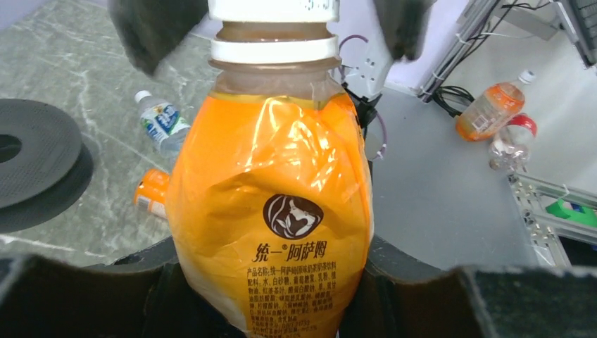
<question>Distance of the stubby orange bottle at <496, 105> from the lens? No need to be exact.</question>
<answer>Approx. 73 centimetres</answer>
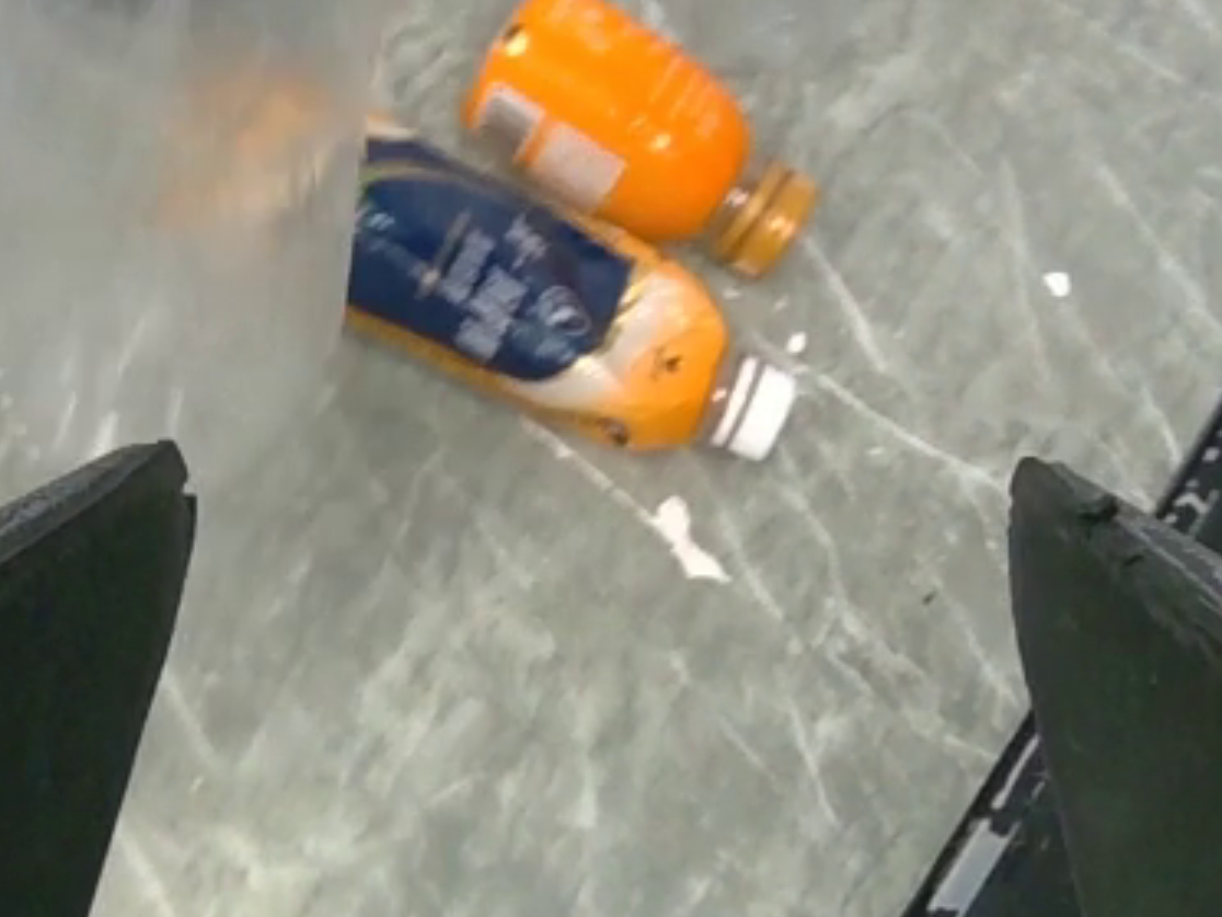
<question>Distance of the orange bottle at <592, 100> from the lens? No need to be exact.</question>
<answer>Approx. 46 centimetres</answer>
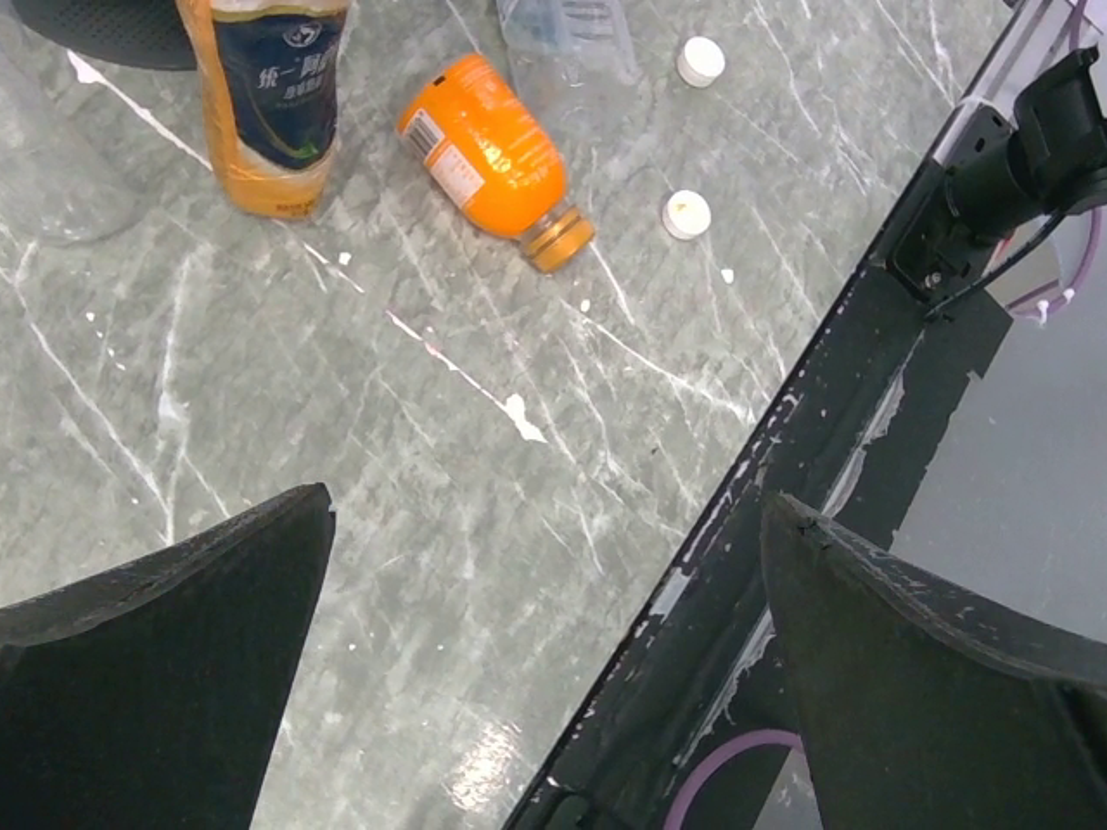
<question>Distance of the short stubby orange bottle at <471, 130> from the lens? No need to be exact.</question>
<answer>Approx. 39 centimetres</answer>
